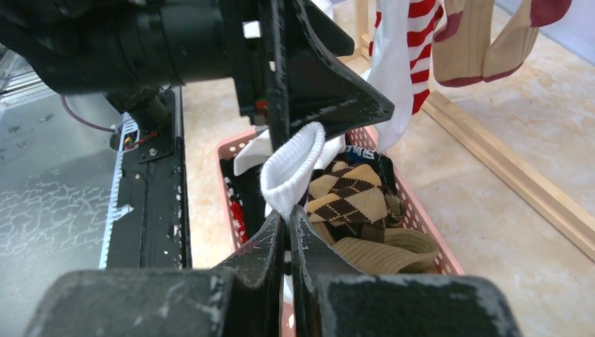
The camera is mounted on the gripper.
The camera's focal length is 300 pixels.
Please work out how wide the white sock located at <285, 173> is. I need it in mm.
21 mm

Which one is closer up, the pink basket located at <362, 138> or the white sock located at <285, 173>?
The white sock

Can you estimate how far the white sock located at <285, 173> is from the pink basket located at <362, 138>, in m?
0.304 m

